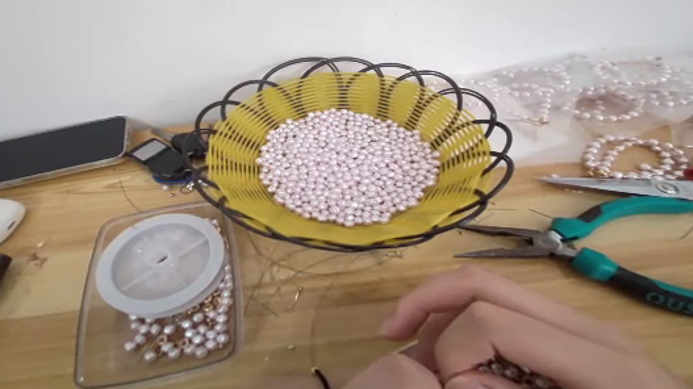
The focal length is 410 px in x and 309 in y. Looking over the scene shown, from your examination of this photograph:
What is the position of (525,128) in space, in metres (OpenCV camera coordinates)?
(0.150, -0.075, 0.357)

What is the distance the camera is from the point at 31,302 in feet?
0.948

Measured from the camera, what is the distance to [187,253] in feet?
0.940

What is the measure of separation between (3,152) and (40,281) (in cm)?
17.5

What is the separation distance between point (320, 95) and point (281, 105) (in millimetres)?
37

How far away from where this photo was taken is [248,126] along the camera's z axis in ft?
1.054

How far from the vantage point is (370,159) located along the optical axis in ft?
1.040

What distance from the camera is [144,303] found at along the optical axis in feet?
0.874

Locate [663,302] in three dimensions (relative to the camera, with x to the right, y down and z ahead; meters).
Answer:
(0.166, 0.070, 0.266)

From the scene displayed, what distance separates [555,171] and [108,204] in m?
0.354

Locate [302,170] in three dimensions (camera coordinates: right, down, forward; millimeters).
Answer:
(-33, -24, 313)

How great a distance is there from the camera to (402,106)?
1.112 feet

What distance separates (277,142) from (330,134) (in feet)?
0.147

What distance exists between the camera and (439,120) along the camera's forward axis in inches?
12.61

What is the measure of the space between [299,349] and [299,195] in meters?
0.116

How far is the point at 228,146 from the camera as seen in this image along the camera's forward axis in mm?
302

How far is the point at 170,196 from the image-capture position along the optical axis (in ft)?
1.076

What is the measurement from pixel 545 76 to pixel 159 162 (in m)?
0.359
